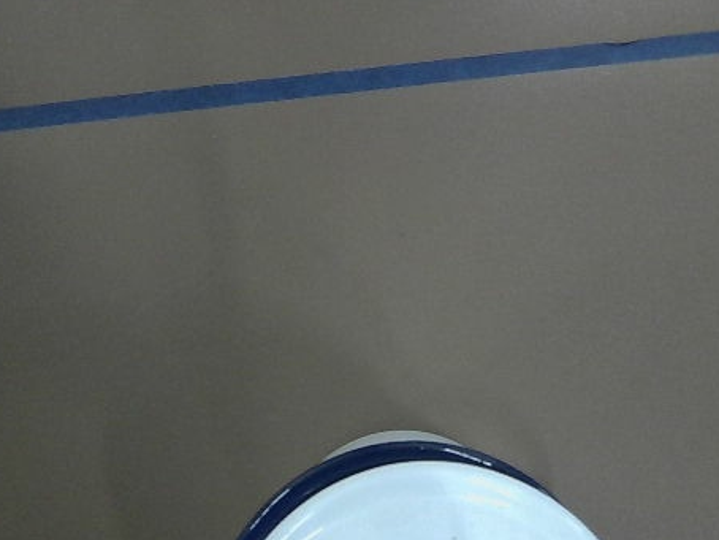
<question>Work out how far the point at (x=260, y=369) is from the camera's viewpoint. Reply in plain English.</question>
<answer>Seen from the camera, the point at (x=260, y=369) lies at a depth of 30.2 cm.</answer>
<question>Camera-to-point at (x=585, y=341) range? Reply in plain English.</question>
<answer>The image puts the point at (x=585, y=341) at a depth of 30.0 cm.</answer>
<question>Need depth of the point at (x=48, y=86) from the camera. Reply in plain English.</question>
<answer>The point at (x=48, y=86) sits 31.9 cm from the camera.</answer>
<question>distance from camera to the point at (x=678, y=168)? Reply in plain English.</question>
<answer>By my estimate, the point at (x=678, y=168) is 30.7 cm from the camera.</answer>
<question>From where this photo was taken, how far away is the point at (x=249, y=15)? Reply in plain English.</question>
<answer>The range from the camera to the point at (x=249, y=15) is 32.0 cm.</answer>
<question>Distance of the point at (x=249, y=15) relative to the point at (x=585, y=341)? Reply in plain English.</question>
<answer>Measured in 3D, the distance from the point at (x=585, y=341) to the point at (x=249, y=15) is 19.8 cm.</answer>
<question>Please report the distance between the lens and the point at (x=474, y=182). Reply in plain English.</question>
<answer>The camera's distance to the point at (x=474, y=182) comes out to 30.9 cm.</answer>
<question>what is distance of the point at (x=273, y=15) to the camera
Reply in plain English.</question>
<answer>From where the picture was taken, the point at (x=273, y=15) is about 32.0 cm away.</answer>
